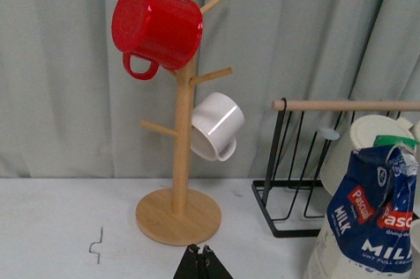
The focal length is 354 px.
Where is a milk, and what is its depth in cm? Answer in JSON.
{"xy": [361, 248], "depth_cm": 29.4}
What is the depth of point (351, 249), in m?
0.30
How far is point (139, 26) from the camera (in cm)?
33.2
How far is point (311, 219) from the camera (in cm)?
52.5
